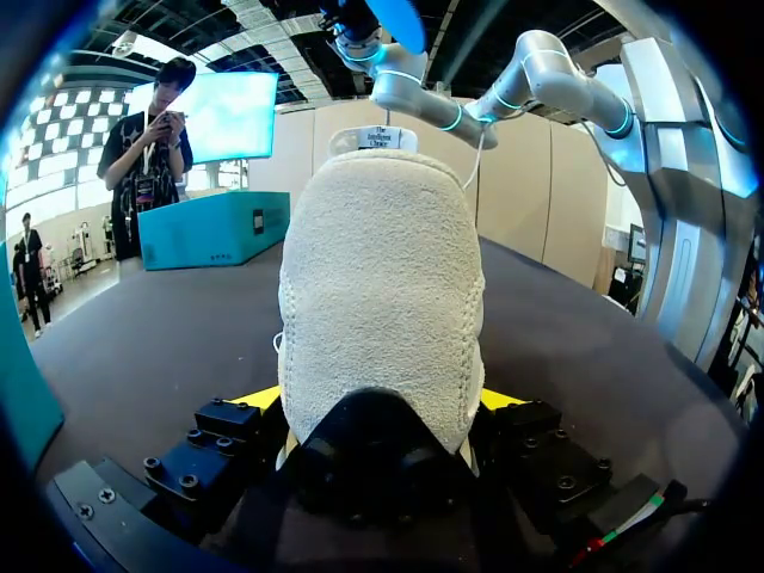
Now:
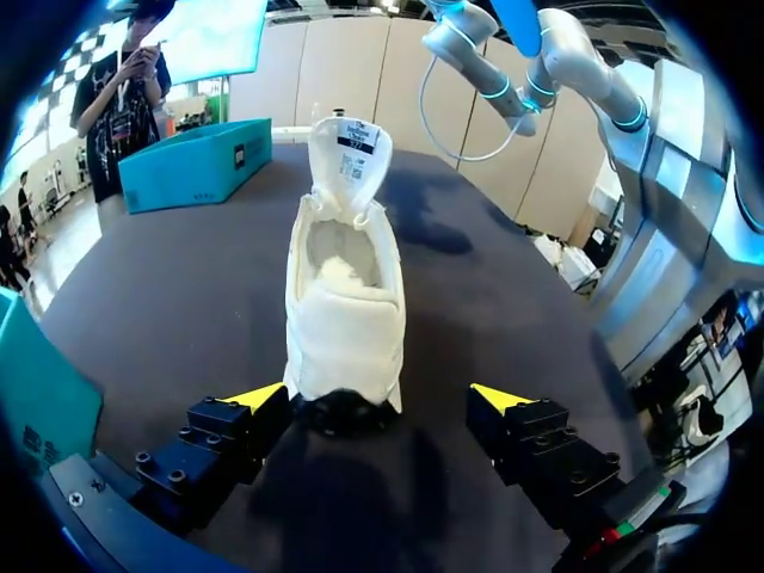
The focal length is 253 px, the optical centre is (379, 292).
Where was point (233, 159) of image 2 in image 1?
[252, 222]
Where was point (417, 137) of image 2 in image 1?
hidden
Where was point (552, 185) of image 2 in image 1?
[567, 237]
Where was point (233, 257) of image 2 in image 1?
[245, 307]
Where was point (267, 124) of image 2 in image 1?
[287, 198]
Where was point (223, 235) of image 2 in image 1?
[237, 290]
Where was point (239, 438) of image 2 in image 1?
on the gripper
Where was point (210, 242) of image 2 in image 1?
[222, 295]
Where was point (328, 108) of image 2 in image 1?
hidden
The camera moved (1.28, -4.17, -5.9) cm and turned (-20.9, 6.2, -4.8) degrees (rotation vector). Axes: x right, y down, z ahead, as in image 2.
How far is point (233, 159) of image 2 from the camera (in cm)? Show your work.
In image 1: (252, 222)
Lens distortion: too large to triangulate
Depth by eye ≈ 40.9 cm
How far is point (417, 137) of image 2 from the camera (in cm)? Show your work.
In image 1: hidden, so can't triangulate
Depth by eye ≈ 191.6 cm
